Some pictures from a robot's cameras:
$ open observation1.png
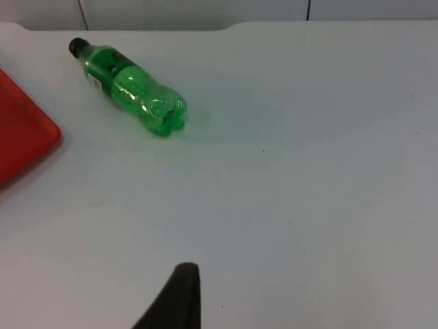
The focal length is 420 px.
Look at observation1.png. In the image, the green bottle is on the left.
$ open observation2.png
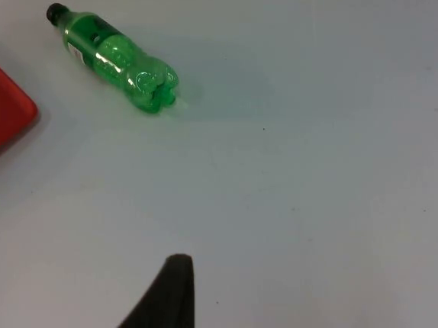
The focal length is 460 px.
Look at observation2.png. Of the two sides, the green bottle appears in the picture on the left.
